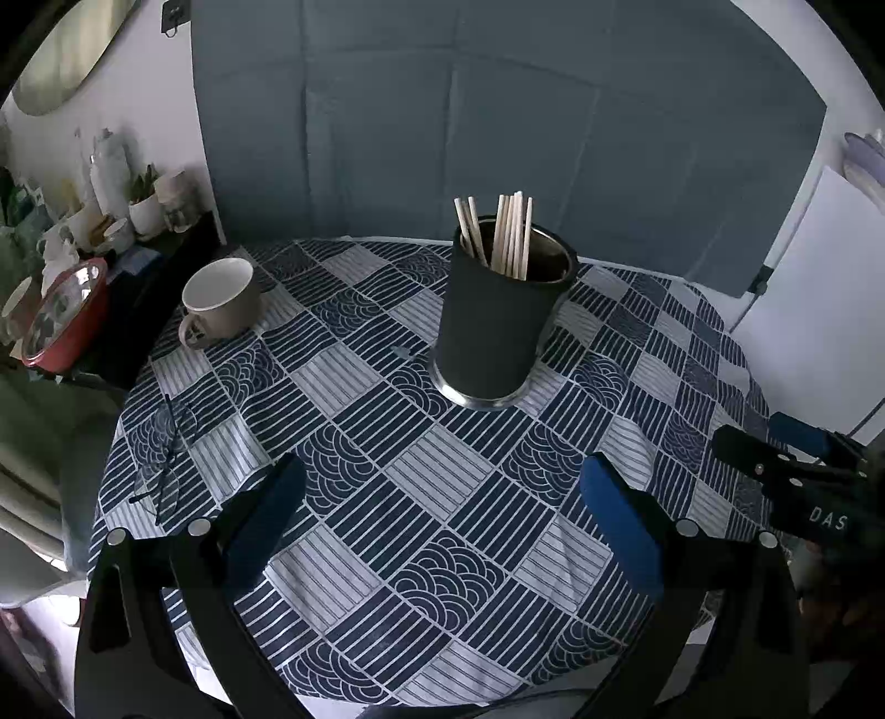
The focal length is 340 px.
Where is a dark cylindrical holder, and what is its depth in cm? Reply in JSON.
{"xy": [495, 327], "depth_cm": 27.4}
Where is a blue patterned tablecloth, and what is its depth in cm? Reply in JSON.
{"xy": [432, 470], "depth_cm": 30.7}
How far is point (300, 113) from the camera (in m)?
0.354
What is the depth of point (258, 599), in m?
0.203
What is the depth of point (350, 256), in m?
0.502
